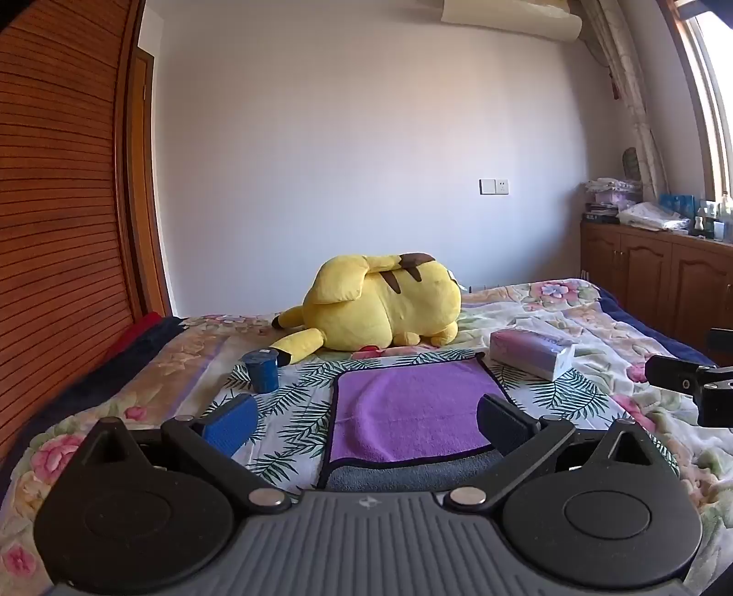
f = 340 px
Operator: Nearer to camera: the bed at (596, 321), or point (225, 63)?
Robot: the bed at (596, 321)
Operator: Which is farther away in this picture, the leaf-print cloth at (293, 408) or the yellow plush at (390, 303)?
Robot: the yellow plush
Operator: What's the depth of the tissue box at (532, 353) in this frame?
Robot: 21.8 inches
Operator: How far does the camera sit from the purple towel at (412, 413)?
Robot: 19.2 inches
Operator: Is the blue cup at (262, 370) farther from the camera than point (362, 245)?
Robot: no
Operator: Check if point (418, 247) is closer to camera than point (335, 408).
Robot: no
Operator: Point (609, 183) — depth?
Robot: 53.6 inches
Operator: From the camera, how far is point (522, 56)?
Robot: 55.0 inches
